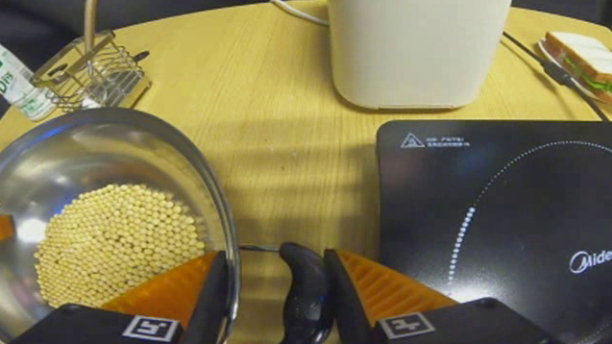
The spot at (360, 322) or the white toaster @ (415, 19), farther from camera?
The white toaster @ (415, 19).

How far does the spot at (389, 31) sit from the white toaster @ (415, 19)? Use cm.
2.1 cm.

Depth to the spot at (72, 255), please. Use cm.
16.6 cm.

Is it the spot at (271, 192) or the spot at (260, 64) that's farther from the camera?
The spot at (260, 64).

